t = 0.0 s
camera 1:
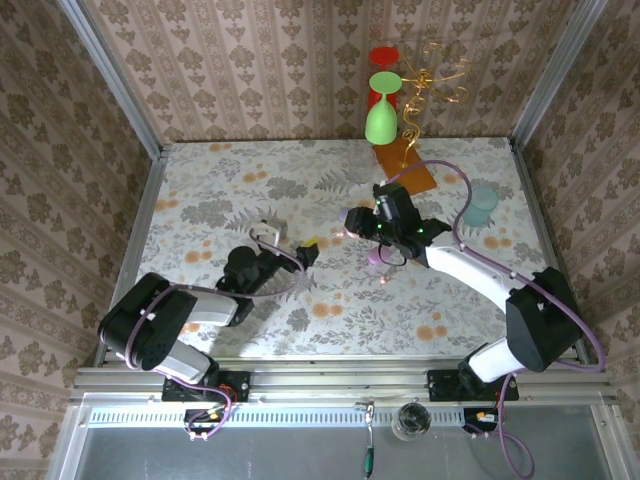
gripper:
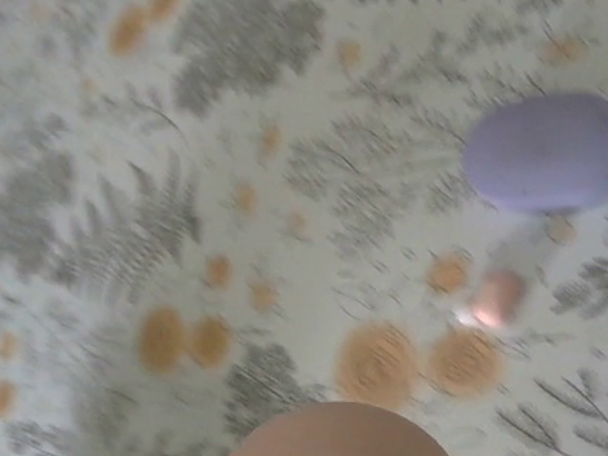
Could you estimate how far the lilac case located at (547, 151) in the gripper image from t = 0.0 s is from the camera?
I'd estimate 21.4 cm.
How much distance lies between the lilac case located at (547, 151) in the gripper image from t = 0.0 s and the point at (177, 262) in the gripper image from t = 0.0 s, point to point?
My estimate is 22.5 cm.
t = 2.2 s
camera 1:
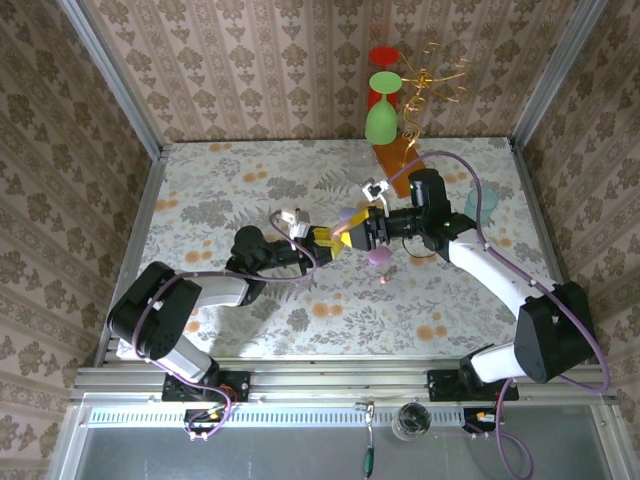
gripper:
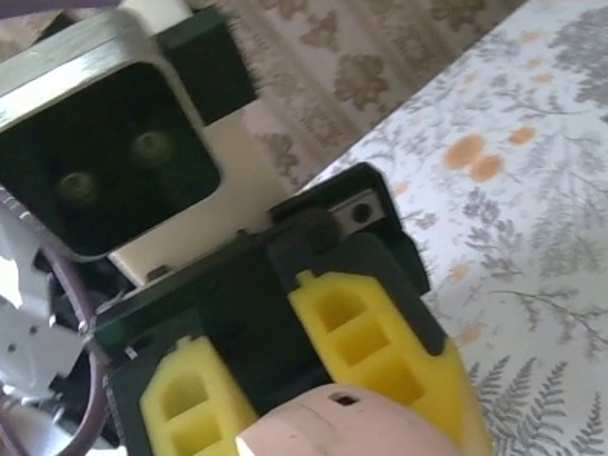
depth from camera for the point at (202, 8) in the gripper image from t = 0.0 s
Maybe 40.9 cm.
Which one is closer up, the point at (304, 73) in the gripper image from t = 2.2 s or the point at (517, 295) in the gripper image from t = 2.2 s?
That would be the point at (517, 295) in the gripper image from t = 2.2 s.
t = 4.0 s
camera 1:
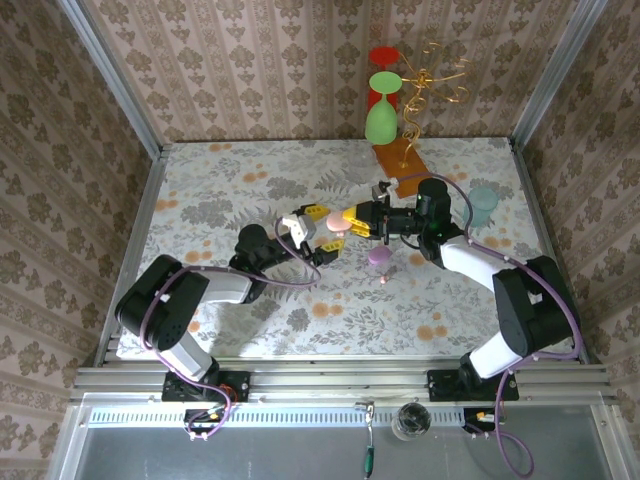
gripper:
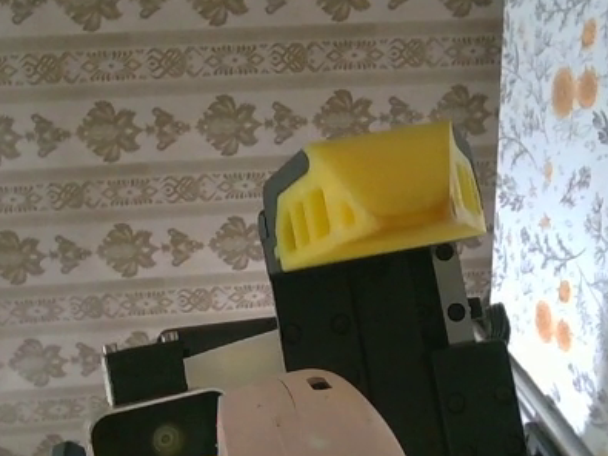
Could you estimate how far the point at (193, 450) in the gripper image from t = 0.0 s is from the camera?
Approximately 31.6 cm.
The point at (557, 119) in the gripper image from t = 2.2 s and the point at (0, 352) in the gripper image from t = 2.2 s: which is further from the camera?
That's the point at (557, 119) in the gripper image from t = 2.2 s.
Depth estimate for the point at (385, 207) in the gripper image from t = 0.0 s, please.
I'd estimate 28.2 cm.
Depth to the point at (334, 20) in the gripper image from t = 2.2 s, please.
Looks like 68.7 cm.
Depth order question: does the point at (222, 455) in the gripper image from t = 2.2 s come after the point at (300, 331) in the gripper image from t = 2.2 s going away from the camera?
No.
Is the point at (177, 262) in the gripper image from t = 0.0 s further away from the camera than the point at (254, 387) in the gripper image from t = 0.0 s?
Yes.
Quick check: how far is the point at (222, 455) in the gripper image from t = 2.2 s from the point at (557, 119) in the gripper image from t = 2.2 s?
Best guess: 44.3 cm.
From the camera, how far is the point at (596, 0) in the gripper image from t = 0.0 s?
About 24.6 cm.
